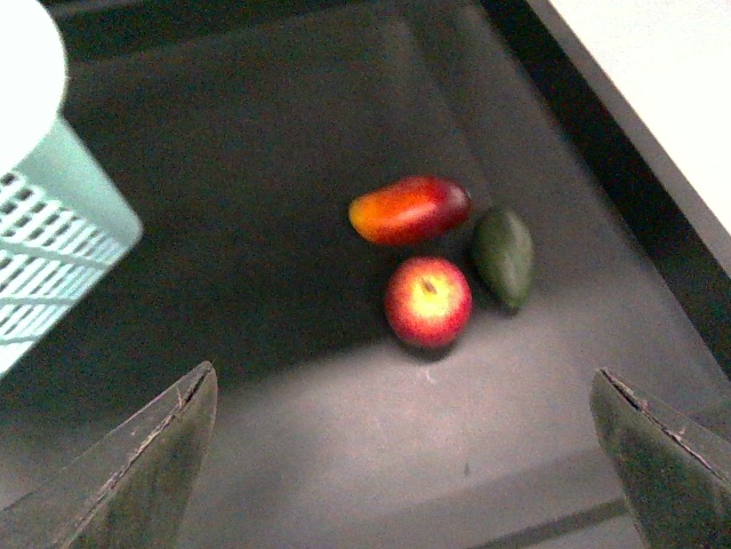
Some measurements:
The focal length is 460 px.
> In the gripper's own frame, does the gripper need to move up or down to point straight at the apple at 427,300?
down
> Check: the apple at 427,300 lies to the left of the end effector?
no
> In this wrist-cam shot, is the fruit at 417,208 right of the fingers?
yes
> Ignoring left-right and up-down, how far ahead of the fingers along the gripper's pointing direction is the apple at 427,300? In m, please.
0.248 m
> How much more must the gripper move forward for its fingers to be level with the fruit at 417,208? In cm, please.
35.0 cm
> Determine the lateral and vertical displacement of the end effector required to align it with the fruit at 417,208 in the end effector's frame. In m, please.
0.042 m to the right and 0.095 m down
